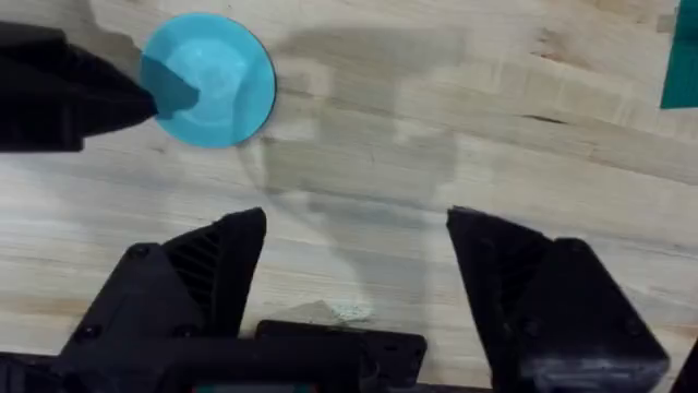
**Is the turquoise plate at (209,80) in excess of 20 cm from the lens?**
Yes

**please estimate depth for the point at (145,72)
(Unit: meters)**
0.345 m

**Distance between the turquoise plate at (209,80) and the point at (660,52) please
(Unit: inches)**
17.9 in

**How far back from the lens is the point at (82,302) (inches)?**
15.9 in

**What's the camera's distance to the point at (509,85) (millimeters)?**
403 mm

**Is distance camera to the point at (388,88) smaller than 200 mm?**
No

